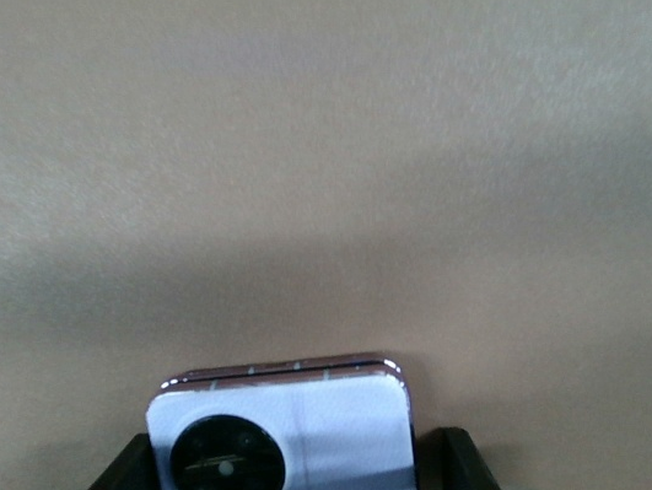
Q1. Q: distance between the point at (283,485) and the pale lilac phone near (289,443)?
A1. 0.5 inches.

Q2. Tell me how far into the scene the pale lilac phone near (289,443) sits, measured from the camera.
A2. 5.0 inches.

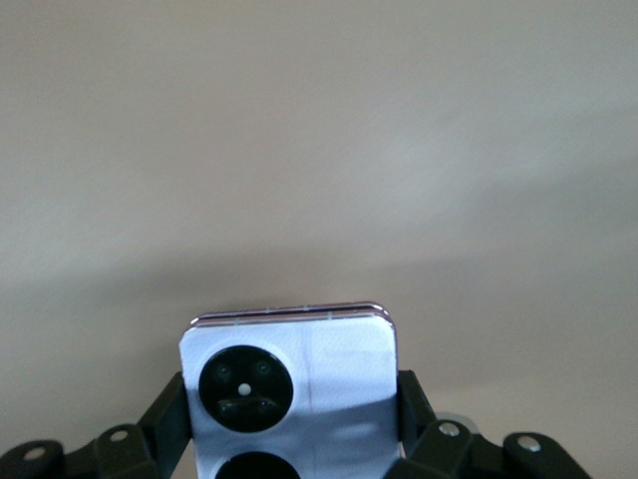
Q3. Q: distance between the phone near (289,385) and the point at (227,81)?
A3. 8.2 inches.

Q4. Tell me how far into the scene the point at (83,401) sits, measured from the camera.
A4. 10.2 inches.

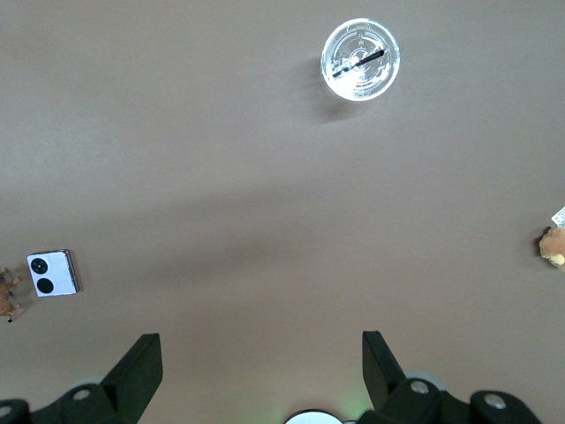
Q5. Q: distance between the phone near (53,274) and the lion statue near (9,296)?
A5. 4.5 inches.

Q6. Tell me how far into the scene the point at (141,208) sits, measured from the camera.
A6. 24.3 inches.

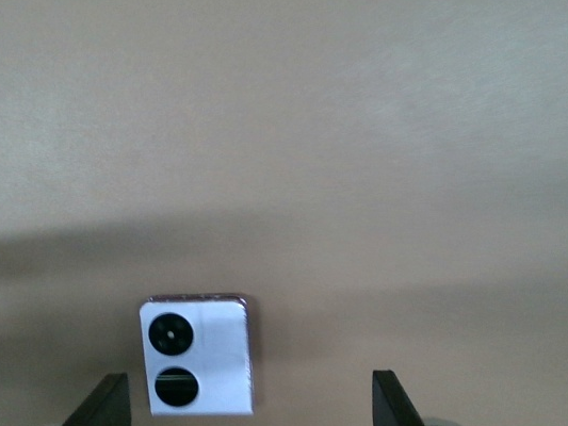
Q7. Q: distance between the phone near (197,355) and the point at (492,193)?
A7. 8.8 inches.

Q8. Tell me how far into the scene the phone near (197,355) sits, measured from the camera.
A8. 10.9 inches.

